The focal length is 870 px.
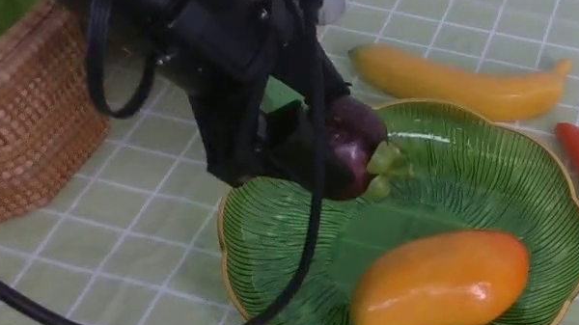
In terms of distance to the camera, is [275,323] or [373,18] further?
[373,18]

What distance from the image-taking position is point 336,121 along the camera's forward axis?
1.646ft

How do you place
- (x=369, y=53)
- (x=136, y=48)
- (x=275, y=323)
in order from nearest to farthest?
(x=136, y=48), (x=275, y=323), (x=369, y=53)

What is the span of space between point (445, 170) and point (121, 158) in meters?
0.25

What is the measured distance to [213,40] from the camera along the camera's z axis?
0.43 meters

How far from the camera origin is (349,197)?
1.726ft

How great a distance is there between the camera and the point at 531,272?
0.58 metres

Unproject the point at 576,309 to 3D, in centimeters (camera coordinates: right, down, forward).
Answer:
(19.1, 9.8, 56.3)

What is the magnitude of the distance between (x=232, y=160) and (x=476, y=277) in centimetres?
16.9

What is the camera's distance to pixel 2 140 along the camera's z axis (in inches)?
23.82

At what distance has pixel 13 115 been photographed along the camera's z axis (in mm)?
601

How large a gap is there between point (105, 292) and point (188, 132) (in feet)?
0.53

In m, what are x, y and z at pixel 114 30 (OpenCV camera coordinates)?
(-0.077, -0.059, 0.421)

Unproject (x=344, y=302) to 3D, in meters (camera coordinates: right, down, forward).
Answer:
(0.036, 0.094, 0.585)

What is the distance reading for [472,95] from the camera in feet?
2.24

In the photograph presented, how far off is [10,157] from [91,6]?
241 mm

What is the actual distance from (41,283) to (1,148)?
92 mm

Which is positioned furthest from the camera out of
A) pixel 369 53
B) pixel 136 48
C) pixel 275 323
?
pixel 369 53

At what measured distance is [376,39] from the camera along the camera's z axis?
79.3 cm

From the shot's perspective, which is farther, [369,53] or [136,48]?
[369,53]

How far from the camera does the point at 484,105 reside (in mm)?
680

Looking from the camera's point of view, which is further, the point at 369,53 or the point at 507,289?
the point at 369,53

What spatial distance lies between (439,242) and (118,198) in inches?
10.40
